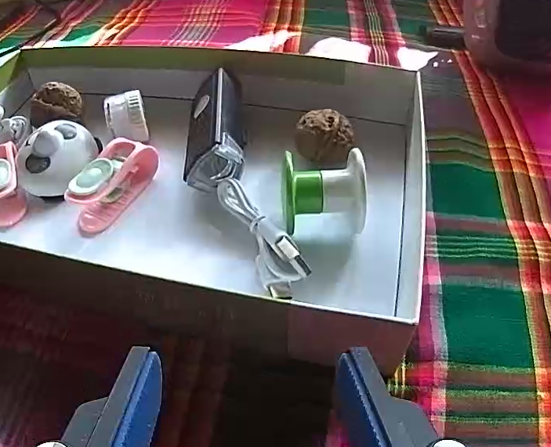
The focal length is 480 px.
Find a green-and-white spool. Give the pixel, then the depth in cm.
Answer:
(323,189), 18.7 cm

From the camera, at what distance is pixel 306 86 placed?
9.79 inches

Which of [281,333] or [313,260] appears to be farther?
[313,260]

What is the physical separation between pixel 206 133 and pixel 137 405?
14.0 centimetres

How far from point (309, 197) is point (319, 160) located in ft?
0.123

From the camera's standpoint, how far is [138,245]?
19.7 centimetres

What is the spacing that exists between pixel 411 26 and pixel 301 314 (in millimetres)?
299

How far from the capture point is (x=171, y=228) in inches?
8.01

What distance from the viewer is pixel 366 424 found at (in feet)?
0.294

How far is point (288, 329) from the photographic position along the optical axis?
0.488 feet

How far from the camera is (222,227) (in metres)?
0.203

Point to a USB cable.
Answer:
(243, 207)

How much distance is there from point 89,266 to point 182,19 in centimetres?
27.9

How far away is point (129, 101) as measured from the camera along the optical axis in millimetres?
225

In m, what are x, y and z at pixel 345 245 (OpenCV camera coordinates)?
(0.028, 0.009, 0.195)

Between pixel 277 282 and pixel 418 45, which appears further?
pixel 418 45

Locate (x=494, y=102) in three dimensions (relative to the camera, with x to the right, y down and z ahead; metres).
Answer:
(0.138, -0.076, 0.275)

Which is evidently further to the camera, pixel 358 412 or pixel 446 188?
pixel 446 188

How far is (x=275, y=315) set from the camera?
5.68 inches
